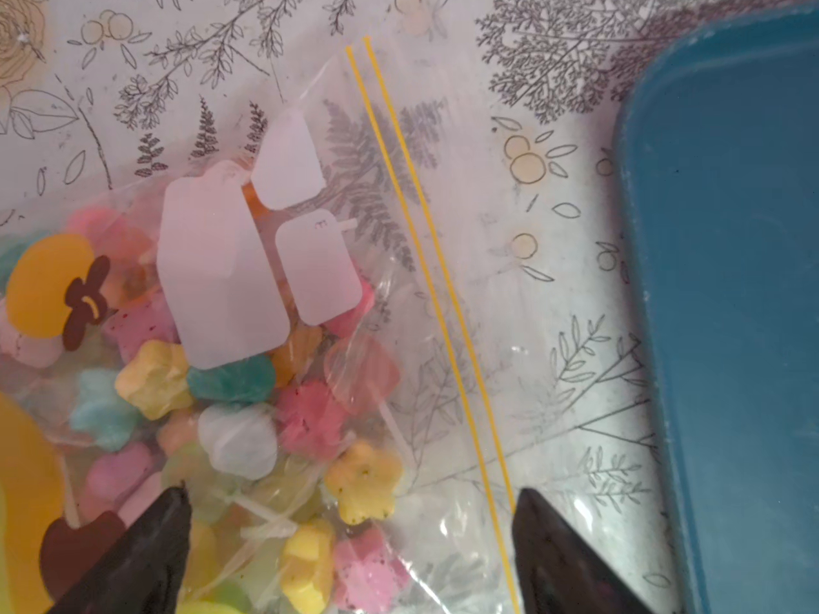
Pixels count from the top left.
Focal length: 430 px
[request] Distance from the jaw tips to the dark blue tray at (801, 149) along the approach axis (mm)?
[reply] About 67 mm.
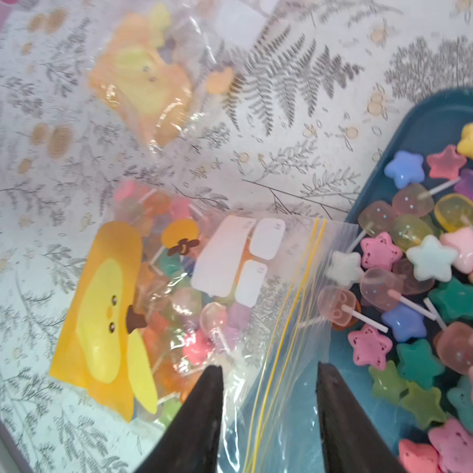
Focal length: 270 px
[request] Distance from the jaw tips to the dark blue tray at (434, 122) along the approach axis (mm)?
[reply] About 132 mm.
